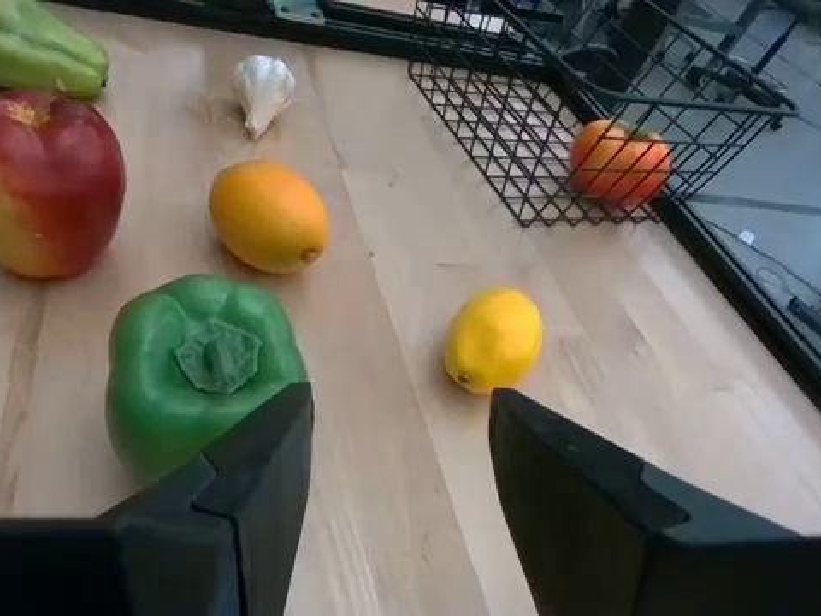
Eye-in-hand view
[request] If the two objects were slid sideways until they lined up along the camera's line of sight, which would block the other from view, the green pepper at pixel (204, 344) or the yellow lemon at pixel (496, 331)?
A. the yellow lemon
B. the green pepper
[reply] B
[request] If the yellow lemon at pixel (496, 331) and the green pepper at pixel (204, 344) swapped places, on which side of the yellow lemon at pixel (496, 331) would the green pepper at pixel (204, 344) then be in the image, left or right?
A. left
B. right
[reply] B
[request] A pointer held at the green pepper at pixel (204, 344) should indicate the yellow lemon at pixel (496, 331). Which way in the image does it aim horizontally, left or right?
A. right
B. left
[reply] A
[request] With focus locked on the green pepper at pixel (204, 344), does the yellow lemon at pixel (496, 331) sit in front of the focus or behind the focus?
A. in front of the focus
B. behind the focus
[reply] B
